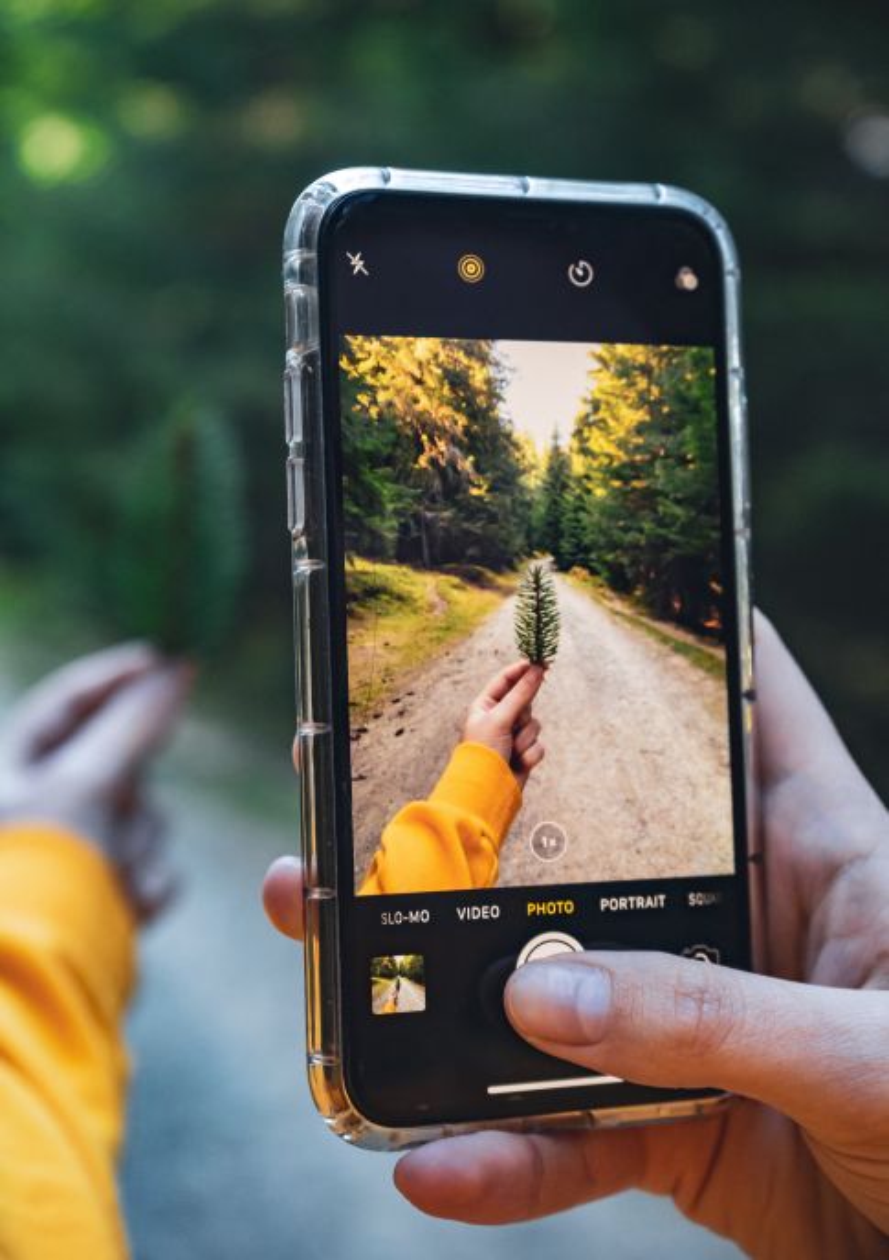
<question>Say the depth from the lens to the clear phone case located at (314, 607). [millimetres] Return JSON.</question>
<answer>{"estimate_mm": 301}</answer>
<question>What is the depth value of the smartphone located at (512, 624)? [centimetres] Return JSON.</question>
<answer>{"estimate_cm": 30.9}</answer>
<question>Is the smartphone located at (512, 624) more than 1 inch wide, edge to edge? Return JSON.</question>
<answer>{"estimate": true}</answer>
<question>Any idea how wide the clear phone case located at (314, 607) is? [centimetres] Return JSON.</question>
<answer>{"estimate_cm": 6.8}</answer>
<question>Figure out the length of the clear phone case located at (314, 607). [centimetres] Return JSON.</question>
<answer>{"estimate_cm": 14.7}</answer>
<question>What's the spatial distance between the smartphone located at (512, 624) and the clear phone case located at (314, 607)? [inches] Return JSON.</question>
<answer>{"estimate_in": 1.2}</answer>
